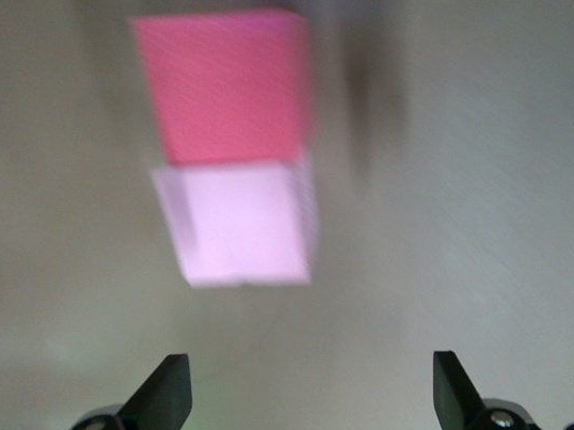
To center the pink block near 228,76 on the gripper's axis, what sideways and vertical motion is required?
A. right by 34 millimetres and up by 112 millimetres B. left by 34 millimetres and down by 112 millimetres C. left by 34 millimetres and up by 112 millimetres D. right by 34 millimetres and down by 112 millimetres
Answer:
C. left by 34 millimetres and up by 112 millimetres
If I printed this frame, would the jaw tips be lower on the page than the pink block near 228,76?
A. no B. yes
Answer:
B. yes
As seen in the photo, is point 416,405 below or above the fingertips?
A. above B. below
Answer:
B. below
